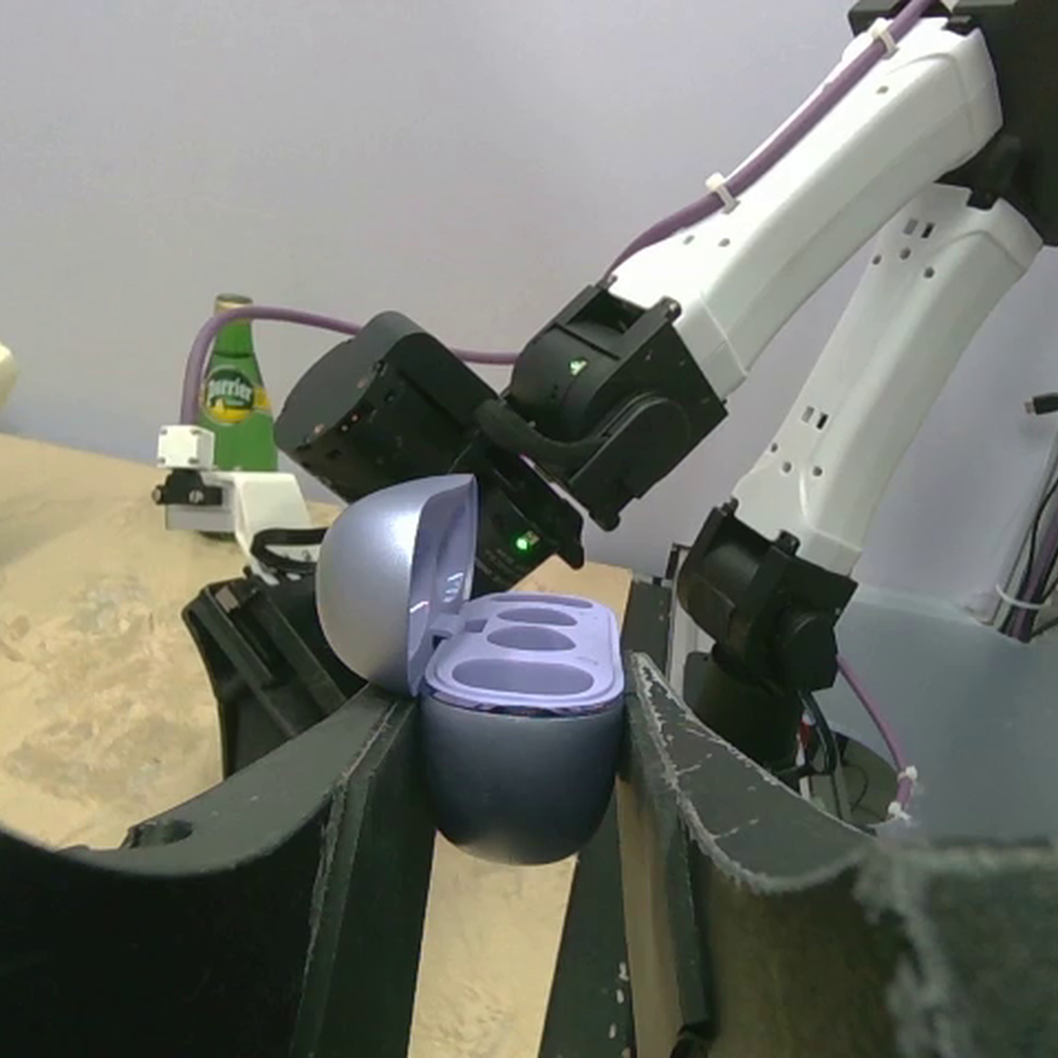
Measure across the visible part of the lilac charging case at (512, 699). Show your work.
True span: about 5.3 cm
Edges: (388, 491), (591, 831)
Apparent span = sqrt((591 - 388)^2 + (831 - 491)^2) = 396 px
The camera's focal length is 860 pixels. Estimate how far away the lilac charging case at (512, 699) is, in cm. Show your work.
Distance = focal length * true span / apparent span = 860 * 5.3 / 396 = 11.5 cm
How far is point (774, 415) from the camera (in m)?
0.745
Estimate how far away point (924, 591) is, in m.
0.776
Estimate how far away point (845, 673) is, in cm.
62.8
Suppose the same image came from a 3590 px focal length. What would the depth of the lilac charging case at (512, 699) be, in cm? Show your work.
Distance = focal length * true span / apparent span = 3590 * 5.3 / 396 = 48.0 cm
